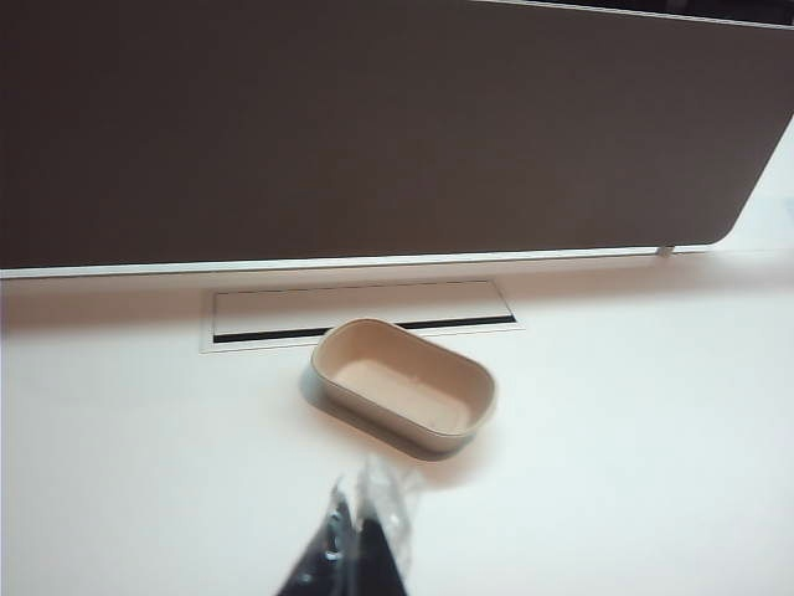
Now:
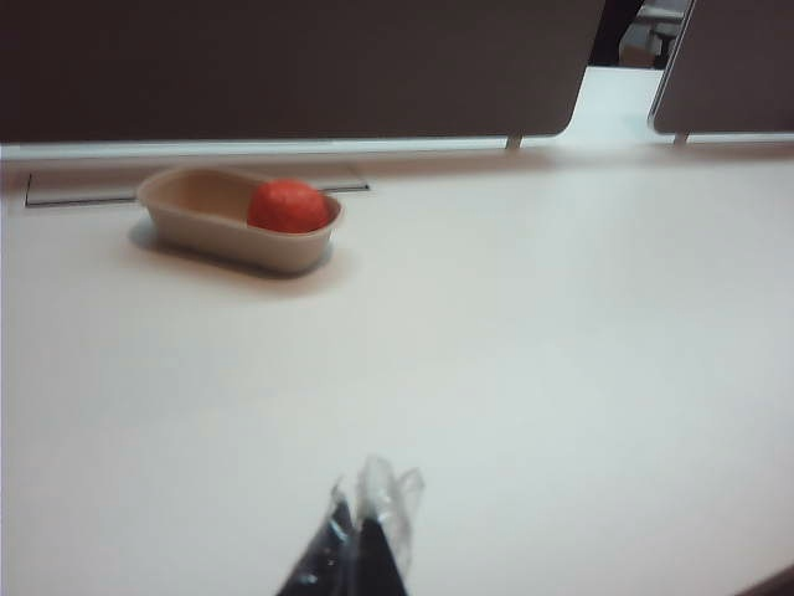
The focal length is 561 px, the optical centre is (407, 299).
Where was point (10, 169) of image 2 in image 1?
[197, 286]
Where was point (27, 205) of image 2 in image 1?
[214, 338]
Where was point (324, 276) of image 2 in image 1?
[474, 457]
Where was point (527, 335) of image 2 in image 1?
[677, 565]
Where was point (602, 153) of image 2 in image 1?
[765, 265]
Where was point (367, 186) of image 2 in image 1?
[514, 317]
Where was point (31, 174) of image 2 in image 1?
[216, 293]
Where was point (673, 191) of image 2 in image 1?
out of view
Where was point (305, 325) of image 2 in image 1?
[456, 529]
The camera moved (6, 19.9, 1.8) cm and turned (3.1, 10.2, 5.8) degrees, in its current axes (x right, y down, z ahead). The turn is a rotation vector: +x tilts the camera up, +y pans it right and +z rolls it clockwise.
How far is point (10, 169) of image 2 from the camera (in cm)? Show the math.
Same point in image 1: (197, 286)
Lens distortion: small
Corrected for the turn = (197, 286) rotated by (-3.1, -10.2, -5.8) degrees = (75, 345)
Parallax in y = 345 - 169 = 176 px
Pixels from centre = 345 - 299 = 46 px
Depth = (focal length × move down - pixels from centre × move ahead) / parallax = (561 × 19.9 - 46 × 1.8) / 176 = (11163.9 - 82.8) / 176 = 11081.1 / 176 = 63.0 cm
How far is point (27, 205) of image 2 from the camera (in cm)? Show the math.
Same point in image 1: (214, 338)
Lens distortion: small
Corrected for the turn = (214, 338) rotated by (-3.1, -10.2, -5.8) degrees = (99, 400)
Parallax in y = 400 - 205 = 195 px
Pixels from centre = 400 - 299 = 101 px
Depth = (focal length × move down - pixels from centre × move ahead) / parallax = (561 × 19.9 - 101 × 1.8) / 195 = (11163.9 - 181.8) / 195 = 10982.1 / 195 = 56.3 cm
